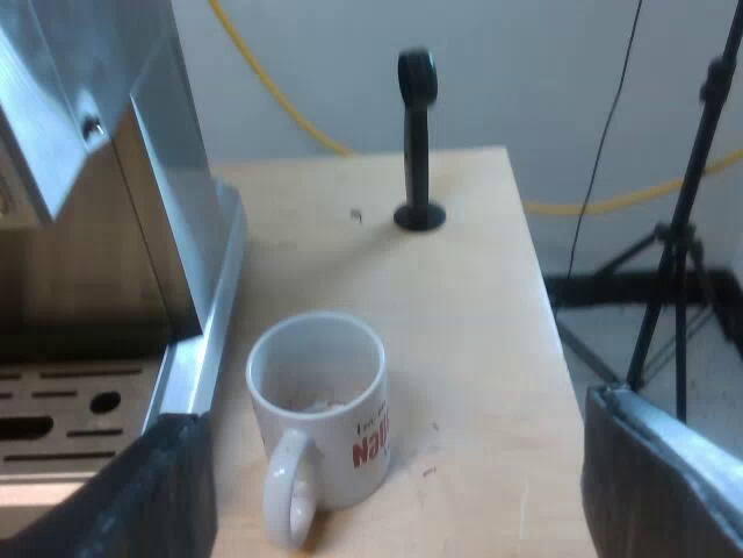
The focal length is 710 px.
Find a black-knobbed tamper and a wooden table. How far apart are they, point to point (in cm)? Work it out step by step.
Black-knobbed tamper: pixel (416, 140), depth ≈ 61.1 cm
Wooden table: pixel (464, 267), depth ≈ 61.8 cm
Difference across the image ≈ 11.8 cm
Depth difference = 61.8 − 61.1 = 0.7 cm
Total distance = √(difference across the image² + depth difference²) = √(11.8² + 0.7²) = 11.8 cm
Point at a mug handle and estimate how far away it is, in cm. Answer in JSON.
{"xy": [285, 500], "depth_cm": 37.3}
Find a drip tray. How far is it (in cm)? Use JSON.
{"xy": [81, 407], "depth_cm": 44.7}
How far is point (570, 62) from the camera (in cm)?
117.5
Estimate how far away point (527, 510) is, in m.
0.444
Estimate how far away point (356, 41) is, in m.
1.159
